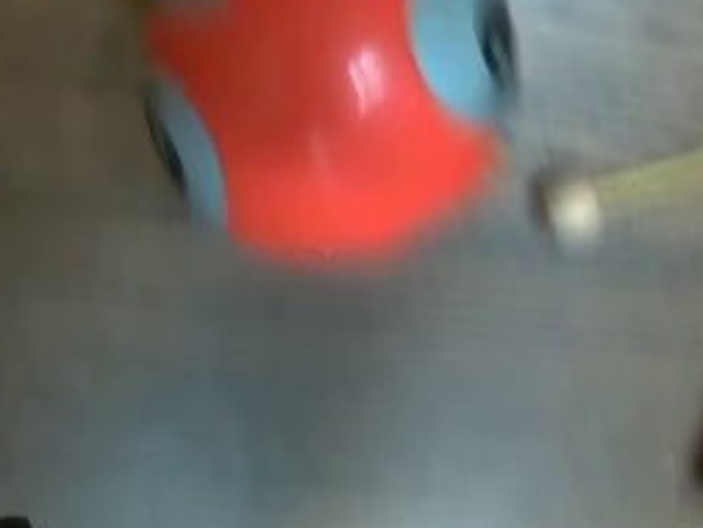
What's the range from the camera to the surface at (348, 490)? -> 200 mm
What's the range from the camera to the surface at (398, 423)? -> 196 mm
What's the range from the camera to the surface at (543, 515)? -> 205 mm
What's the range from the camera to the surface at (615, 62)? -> 176 mm
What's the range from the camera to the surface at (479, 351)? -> 192 mm
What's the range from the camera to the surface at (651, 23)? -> 174 mm
